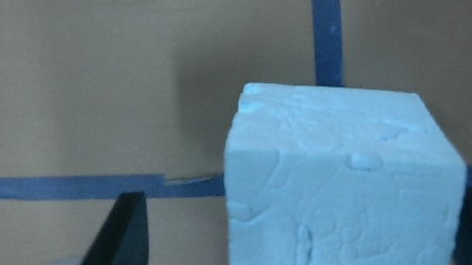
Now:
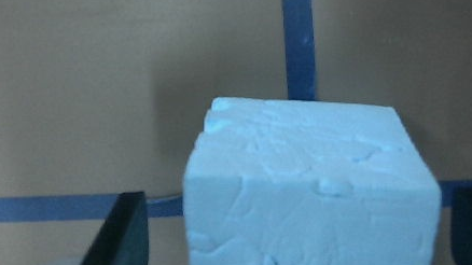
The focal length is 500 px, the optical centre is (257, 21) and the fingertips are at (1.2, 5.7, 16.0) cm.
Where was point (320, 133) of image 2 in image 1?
[349, 115]
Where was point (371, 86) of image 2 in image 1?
[396, 74]
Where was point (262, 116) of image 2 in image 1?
[293, 100]
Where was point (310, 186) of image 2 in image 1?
[343, 161]
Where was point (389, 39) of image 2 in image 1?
[413, 29]
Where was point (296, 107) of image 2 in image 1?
[325, 92]
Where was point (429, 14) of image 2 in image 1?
[451, 6]
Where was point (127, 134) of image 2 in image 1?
[162, 117]
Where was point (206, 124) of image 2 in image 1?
[240, 106]
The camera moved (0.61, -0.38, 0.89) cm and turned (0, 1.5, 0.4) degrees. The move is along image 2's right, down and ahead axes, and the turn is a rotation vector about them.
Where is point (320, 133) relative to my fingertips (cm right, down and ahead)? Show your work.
Match in image 1: (349, 115)
Lens distortion: small
Without the rotation = (349, 115) rotated by (0, -1.5, -0.4) degrees = (336, 114)
Shift in y = 114 - 133 = -19 px
Pixels from centre = 114 - 21 = 93 px
Depth = (focal length * move down - pixels from centre * move ahead) / shift = (500 * (-0.38) - 93 * 0.89) / (-19) = (-190 - 82.77) / (-19) = -272.77 / (-19) = 14.4 cm
Right of the camera = (x - centre x) * depth / focal length = (320 - 257) * 14.4 / 500 = 1.8 cm
Down from the camera = (y - centre y) * depth / focal length = (133 - 21) * 14.4 / 500 = 3.2 cm
From the fingertips = (right, down, depth) - fingertips = (1.8, 3.2, 14.4) - (1.2, 5.7, 16.0) = (0.6, -2.5, -1.6) cm
Between the fingers? no
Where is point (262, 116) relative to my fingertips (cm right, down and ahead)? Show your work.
Match in image 1: (293, 100)
Lens distortion: small
Without the rotation = (293, 100) rotated by (0, -1.5, -0.4) degrees = (280, 100)
Shift in x = 280 - 262 = 18 px
Pixels from centre = 280 - 257 = 23 px
Depth = (focal length * move right - pixels from centre * move ahead) / shift = (500 * 0.61 - 23 * 0.89) / 18 = (305 - 20.47) / 18 = 284.53 / 18 = 15.8 cm
Right of the camera = (x - centre x) * depth / focal length = (262 - 257) * 15.8 / 500 = 0.2 cm
Down from the camera = (y - centre y) * depth / focal length = (116 - 21) * 15.8 / 500 = 3.0 cm
From the fingertips = (right, down, depth) - fingertips = (0.2, 3.0, 15.8) - (1.2, 5.7, 16.0) = (-1.0, -2.7, -0.2) cm
Between the fingers? no
